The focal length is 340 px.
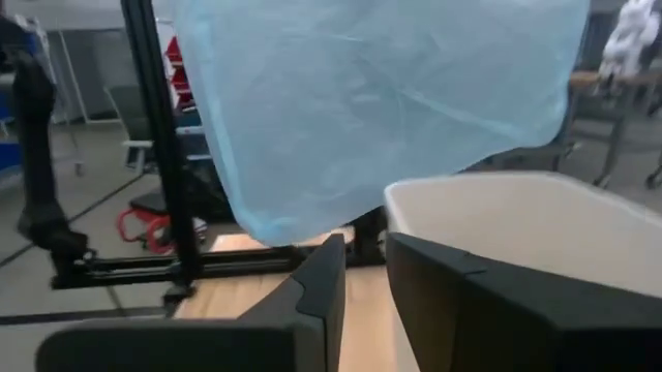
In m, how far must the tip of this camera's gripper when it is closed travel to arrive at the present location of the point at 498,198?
0.285

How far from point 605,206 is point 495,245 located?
10.3 centimetres

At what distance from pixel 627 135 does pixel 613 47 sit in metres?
0.933

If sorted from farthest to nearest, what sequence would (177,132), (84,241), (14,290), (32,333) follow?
(14,290), (32,333), (84,241), (177,132)

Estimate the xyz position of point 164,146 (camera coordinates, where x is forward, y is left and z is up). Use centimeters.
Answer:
(58.2, 29.4, 7.4)

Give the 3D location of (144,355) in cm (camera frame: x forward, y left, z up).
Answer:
(3.7, 2.1, -1.9)

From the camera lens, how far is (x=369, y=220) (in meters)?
0.670

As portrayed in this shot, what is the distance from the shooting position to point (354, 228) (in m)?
0.676

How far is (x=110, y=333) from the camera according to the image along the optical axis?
0.036 meters

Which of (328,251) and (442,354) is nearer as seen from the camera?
(442,354)

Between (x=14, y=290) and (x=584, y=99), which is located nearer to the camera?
(x=14, y=290)

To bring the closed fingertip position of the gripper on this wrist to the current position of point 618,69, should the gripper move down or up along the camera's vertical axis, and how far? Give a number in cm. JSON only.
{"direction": "up", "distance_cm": 99.8}

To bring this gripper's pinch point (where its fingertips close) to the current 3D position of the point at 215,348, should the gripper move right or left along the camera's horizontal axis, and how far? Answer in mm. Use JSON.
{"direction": "left", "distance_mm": 23}

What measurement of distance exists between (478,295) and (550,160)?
3.853 m

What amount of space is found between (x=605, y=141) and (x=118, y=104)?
4.417 m

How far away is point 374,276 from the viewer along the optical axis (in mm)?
659

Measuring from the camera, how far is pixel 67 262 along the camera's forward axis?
2.148 feet

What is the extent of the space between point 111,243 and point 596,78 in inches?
160.18

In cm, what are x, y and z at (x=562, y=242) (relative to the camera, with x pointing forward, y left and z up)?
(32.7, -22.6, -5.3)

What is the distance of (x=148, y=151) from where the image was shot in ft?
8.902

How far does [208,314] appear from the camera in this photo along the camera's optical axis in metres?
0.582

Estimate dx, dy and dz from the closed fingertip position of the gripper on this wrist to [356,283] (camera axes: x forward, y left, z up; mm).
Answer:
(530, -34, -164)

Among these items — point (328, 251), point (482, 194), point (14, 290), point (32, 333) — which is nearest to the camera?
point (328, 251)

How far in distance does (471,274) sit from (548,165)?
12.683ft

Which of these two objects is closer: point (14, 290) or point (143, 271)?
point (143, 271)

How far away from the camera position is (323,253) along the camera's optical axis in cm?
9.1

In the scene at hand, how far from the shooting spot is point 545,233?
338 millimetres
